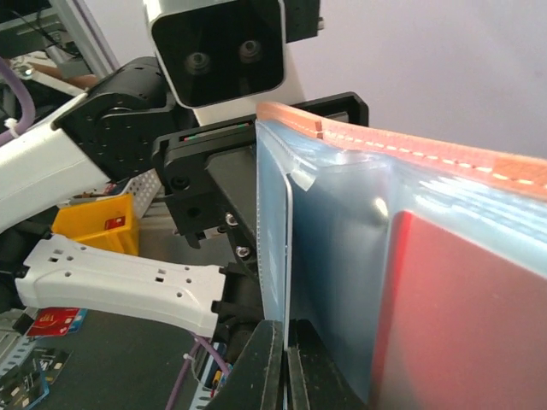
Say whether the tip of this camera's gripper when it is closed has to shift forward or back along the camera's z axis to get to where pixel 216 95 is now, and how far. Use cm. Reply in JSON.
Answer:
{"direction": "forward", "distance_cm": 4.2}

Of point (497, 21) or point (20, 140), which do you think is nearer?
point (20, 140)

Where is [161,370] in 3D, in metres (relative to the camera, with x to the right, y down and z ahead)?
(-0.157, 0.232, 0.513)

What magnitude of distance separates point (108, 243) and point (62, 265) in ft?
1.097

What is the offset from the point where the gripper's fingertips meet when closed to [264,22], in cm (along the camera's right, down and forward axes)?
(-0.7, -9.3, 2.2)

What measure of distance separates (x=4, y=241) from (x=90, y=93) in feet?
0.680

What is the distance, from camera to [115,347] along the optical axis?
0.570 meters

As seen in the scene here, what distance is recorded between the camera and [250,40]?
121mm

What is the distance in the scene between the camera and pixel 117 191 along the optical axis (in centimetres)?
85.9

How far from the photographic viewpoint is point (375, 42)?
47.8 centimetres

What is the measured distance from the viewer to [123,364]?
21.33 inches

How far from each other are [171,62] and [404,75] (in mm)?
452

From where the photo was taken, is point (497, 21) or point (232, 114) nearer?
point (232, 114)

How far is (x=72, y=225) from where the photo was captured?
75.3 cm

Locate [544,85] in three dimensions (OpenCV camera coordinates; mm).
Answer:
(350, -154, 462)

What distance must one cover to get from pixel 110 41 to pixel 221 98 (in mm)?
536

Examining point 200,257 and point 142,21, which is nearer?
point 142,21

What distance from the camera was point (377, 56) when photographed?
1.606 ft

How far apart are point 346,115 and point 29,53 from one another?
87.7 centimetres

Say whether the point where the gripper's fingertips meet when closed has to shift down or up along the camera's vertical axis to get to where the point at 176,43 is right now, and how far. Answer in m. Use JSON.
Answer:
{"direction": "up", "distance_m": 0.085}

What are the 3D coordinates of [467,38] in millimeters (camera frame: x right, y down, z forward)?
(242, -208, 448)

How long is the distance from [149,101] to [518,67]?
464mm

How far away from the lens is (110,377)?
53.0 cm

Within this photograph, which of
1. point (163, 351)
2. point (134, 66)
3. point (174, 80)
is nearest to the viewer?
point (174, 80)

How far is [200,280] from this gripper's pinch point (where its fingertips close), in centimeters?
30.4

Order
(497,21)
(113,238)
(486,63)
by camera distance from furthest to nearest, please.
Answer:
(113,238), (486,63), (497,21)

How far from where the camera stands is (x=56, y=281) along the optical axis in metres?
0.354
